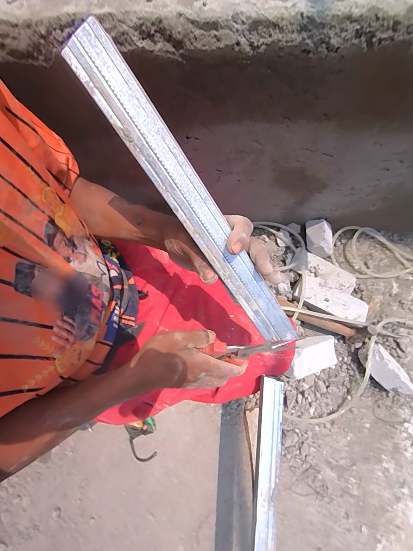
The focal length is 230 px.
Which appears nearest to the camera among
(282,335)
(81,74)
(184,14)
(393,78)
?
(81,74)

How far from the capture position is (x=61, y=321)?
0.256 metres

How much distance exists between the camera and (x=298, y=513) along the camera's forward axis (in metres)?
0.587

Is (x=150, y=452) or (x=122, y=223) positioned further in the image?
(x=150, y=452)

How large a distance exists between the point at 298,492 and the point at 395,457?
0.910 feet

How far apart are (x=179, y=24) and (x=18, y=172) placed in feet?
0.956

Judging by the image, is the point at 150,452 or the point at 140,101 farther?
the point at 150,452

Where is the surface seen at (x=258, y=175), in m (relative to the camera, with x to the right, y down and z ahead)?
(0.127, -0.244, 0.571)

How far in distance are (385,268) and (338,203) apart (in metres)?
0.304

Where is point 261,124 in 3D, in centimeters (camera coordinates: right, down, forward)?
(10.4, -28.6, 44.2)

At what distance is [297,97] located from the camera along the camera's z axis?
0.395 meters

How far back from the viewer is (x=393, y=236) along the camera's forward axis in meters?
0.796

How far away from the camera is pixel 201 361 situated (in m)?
0.286

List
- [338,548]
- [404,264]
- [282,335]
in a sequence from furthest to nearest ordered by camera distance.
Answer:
[404,264], [338,548], [282,335]

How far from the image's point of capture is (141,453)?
2.056ft

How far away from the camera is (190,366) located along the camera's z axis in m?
0.281

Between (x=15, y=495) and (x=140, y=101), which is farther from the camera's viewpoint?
(x=15, y=495)

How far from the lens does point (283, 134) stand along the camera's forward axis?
46.3cm

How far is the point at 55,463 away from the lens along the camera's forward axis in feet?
2.017

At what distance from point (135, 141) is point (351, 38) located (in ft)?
1.183

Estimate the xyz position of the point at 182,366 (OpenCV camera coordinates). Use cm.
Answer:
(-2.9, 10.9, 27.8)

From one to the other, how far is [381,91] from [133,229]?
460mm

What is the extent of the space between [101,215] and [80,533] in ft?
2.506
